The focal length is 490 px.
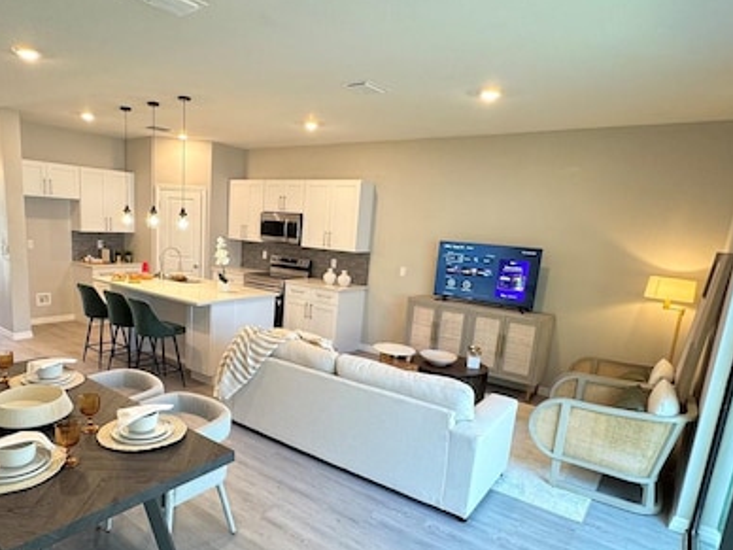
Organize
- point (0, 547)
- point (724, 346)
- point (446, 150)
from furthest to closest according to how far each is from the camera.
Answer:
point (446, 150), point (724, 346), point (0, 547)

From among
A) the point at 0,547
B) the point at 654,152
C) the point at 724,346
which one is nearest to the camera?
the point at 0,547

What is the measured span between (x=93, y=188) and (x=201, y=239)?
1.62m

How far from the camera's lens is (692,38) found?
9.41 feet

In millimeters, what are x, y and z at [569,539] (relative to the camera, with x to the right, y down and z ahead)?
(1078, 1451, 2758)

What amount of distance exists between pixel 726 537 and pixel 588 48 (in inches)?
97.0

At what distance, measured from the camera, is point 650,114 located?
14.9 ft

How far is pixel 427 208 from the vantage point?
20.1 ft

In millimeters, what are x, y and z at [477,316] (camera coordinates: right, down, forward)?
(1094, 461, 5357)

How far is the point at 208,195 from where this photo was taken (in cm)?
691

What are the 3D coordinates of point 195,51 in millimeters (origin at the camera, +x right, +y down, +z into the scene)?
(-1092, -1379, 3102)

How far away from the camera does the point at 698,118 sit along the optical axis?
4642 mm

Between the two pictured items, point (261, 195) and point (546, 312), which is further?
point (261, 195)

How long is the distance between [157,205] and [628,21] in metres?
6.00

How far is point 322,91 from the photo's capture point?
401cm

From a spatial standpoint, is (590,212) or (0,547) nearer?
(0,547)

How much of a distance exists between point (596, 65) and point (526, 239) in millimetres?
2413

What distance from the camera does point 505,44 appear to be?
295 centimetres

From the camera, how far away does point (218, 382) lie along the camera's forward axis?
3.54 m

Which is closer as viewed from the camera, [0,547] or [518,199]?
[0,547]

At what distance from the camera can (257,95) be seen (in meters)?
4.18

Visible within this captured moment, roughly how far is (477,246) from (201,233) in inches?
152

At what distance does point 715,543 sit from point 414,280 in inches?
156
